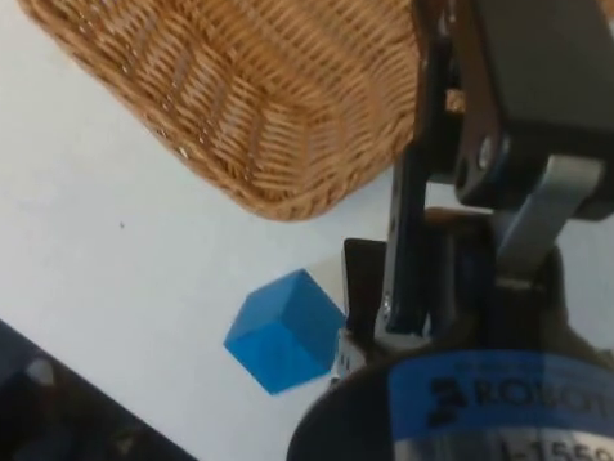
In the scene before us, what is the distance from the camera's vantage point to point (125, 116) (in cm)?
46.3

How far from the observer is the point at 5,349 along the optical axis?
1769mm

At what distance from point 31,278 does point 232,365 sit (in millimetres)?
160

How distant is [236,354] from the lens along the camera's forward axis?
47.7 cm

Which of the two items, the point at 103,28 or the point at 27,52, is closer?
the point at 103,28

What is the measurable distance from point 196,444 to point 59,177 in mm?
251

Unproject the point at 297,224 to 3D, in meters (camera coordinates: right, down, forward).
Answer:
(-0.005, -0.004, 0.471)

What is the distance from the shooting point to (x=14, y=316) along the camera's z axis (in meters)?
0.600

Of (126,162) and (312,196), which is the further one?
(126,162)

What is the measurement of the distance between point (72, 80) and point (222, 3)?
12.2cm

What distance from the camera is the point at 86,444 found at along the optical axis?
6.025 ft

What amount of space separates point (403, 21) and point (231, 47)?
0.292 ft

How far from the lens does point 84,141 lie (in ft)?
1.579

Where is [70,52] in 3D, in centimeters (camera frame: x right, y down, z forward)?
(-11.1, -8.3, 36.5)

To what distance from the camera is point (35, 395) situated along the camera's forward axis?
181.8cm

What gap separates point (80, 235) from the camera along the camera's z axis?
528 mm

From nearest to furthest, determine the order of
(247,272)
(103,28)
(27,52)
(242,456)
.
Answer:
1. (103,28)
2. (27,52)
3. (247,272)
4. (242,456)

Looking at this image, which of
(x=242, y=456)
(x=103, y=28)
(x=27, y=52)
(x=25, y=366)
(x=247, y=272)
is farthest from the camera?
(x=25, y=366)

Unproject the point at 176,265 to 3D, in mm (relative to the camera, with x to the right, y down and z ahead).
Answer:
(-87, 24, 520)

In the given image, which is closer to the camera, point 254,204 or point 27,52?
point 254,204

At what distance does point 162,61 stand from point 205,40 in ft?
0.087

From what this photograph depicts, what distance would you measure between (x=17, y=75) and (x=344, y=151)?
0.217 metres

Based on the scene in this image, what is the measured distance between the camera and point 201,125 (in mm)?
388
